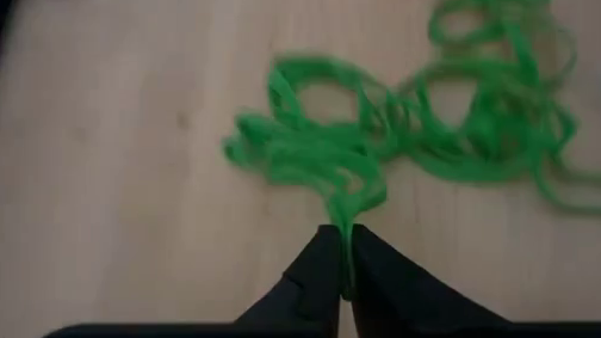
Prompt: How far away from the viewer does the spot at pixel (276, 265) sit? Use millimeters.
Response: Around 171 millimeters.

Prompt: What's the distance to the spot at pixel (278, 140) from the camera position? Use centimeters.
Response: Approximately 18 centimeters.

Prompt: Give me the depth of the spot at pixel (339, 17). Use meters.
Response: Approximately 0.20 meters.

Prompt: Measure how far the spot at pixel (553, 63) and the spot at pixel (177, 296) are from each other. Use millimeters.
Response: About 197 millimeters apart.

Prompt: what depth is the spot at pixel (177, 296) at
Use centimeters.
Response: It's 18 centimeters away.

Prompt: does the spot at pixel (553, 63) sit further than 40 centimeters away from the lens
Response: No

